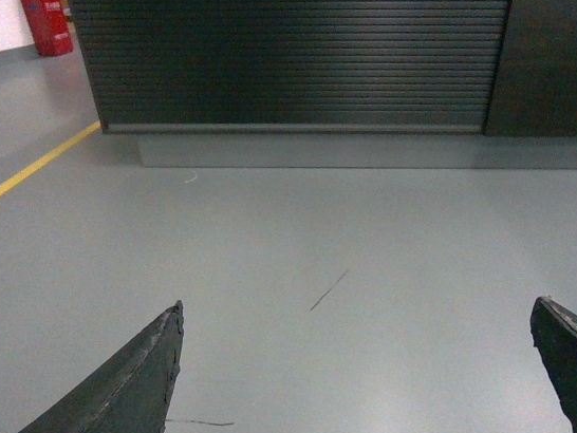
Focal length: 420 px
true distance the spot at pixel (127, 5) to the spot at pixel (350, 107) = 76 cm
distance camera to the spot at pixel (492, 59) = 130 cm
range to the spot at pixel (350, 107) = 141 cm
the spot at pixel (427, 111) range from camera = 139 cm
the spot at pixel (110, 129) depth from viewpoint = 153 cm
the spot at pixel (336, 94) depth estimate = 140 cm
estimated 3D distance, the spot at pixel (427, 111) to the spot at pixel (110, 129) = 110 cm
